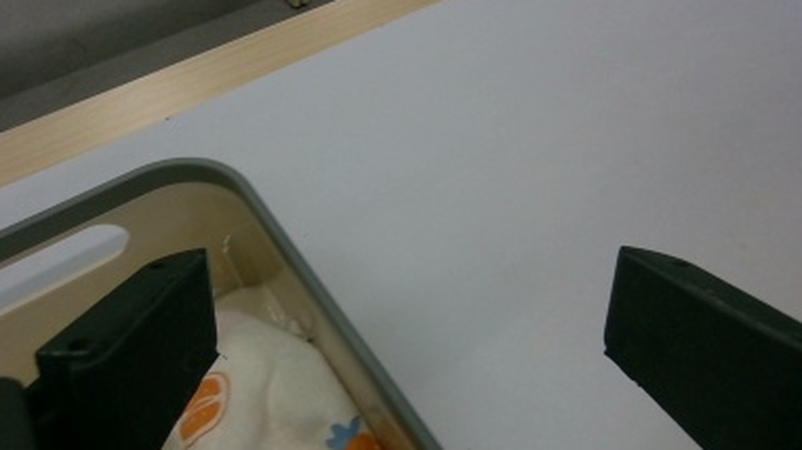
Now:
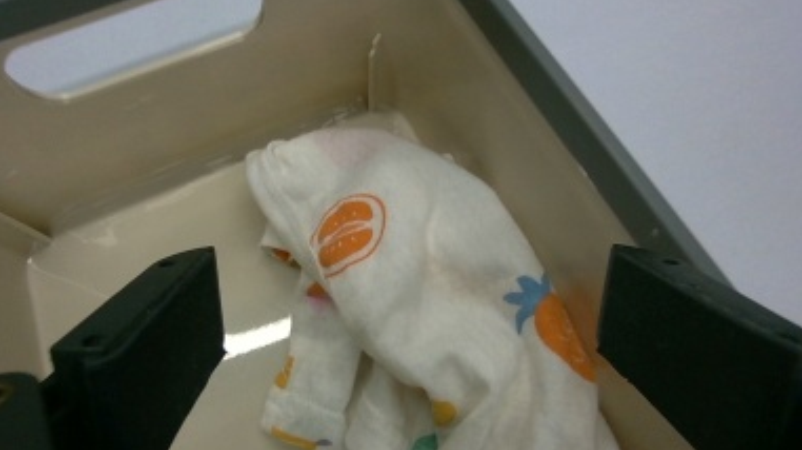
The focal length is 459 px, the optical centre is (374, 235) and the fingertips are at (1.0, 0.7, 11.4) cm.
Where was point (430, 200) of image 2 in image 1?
[269, 368]
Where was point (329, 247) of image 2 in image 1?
[186, 422]
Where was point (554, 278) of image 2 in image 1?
[369, 417]
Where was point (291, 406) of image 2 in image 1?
out of view
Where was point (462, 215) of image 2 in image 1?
[293, 377]
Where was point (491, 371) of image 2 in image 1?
out of view
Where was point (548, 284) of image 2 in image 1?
[357, 426]
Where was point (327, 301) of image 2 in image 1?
out of view
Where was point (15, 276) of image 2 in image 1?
out of view
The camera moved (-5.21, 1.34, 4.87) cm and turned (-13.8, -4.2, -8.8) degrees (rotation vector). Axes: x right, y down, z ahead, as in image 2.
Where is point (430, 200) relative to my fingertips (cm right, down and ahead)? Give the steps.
Match in image 1: (269, 368)
Lens distortion: small
With the camera's turn undone = (269, 368) rotated by (13.8, 4.2, 8.8) degrees = (297, 239)
Shift in x = 297 - 430 = -133 px
Pixels from centre = 297 - 374 = -77 px
Depth = (focal length × move right - pixels from centre × move ahead) / shift = (459 × (-5.21) - (-77) × 4.87) / (-133) = (-2391.39 - (-374.99)) / (-133) = -2016.4 / (-133) = 15.2 cm
Right of the camera = (x - centre x) × depth / focal length = (430 - 374) × 15.2 / 459 = 1.9 cm
Down from the camera = (y - centre y) × depth / focal length = (200 - 235) × 15.2 / 459 = -1.2 cm
Offset = (right, down, depth) - fingertips = (1.9, -1.2, 15.2) - (1.0, 0.7, 11.4) = (0.9, -1.9, 3.8) cm
Between the fingers? no
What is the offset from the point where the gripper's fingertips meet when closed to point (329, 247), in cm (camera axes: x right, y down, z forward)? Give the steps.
Match in image 1: (186, 422)
Lens distortion: small
With the camera's turn undone = (186, 422) rotated by (13.8, 4.2, 8.8) degrees = (218, 274)
Shift in x = 218 - 329 = -111 px
Pixels from centre = 218 - 374 = -156 px
Depth = (focal length × move right - pixels from centre × move ahead) / shift = (459 × (-5.21) - (-156) × 4.87) / (-111) = (-2391.39 - (-759.72)) / (-111) = -1631.67 / (-111) = 14.7 cm
Right of the camera = (x - centre x) × depth / focal length = (329 - 374) × 14.7 / 459 = -1.4 cm
Down from the camera = (y - centre y) × depth / focal length = (247 - 235) × 14.7 / 459 = 0.4 cm
Offset = (right, down, depth) - fingertips = (-1.4, 0.4, 14.7) - (1.0, 0.7, 11.4) = (-2.4, -0.3, 3.3) cm
Between the fingers? no
